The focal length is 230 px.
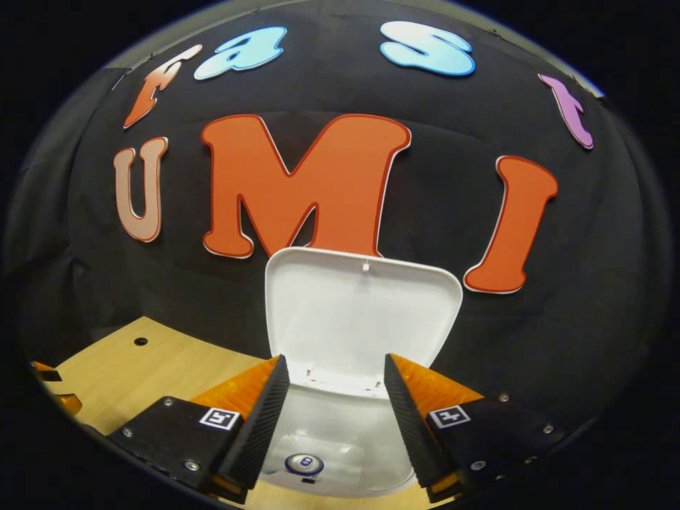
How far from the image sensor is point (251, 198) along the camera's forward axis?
348mm

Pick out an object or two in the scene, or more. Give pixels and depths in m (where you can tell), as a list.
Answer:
- pop can (304, 464)
- bin (338, 432)
- lid (359, 319): 0.211 m

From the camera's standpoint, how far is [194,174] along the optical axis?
13.51 inches

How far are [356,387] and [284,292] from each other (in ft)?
0.554

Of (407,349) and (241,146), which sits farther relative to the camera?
(241,146)

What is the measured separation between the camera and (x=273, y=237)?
377 millimetres

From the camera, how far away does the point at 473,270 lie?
35.6cm

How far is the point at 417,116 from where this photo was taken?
270 millimetres

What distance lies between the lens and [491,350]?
1.426 ft

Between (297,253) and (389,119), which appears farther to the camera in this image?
(389,119)

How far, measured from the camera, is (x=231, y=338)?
55.2 cm

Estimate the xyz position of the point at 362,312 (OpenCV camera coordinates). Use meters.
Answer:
(0.021, 0.061, 0.207)

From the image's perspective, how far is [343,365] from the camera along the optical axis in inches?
9.35

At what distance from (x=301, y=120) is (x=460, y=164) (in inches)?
10.22

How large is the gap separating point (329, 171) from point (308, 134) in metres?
0.079

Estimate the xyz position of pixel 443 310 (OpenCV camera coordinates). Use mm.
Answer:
(97, 58, 188)

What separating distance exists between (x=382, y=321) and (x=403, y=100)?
13.93 inches

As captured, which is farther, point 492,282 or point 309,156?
point 492,282
